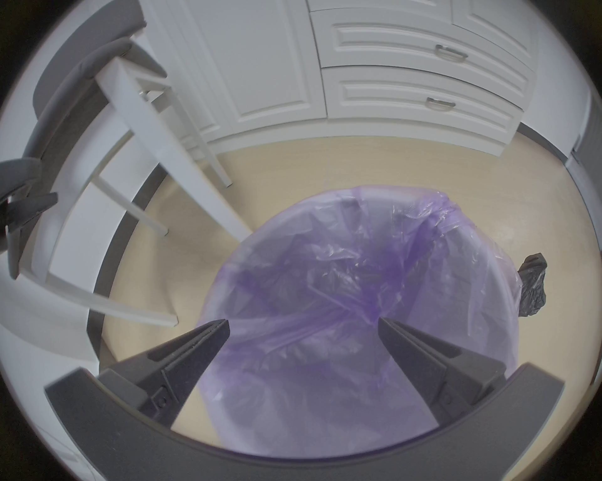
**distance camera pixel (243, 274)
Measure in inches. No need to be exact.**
5 inches

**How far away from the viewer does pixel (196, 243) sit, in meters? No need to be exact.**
0.47 meters

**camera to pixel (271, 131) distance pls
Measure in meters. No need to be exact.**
0.59 meters

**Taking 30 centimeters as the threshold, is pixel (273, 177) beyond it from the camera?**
Yes

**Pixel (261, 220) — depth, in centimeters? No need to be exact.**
45 centimeters

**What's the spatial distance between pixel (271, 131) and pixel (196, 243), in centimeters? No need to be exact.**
52 centimeters

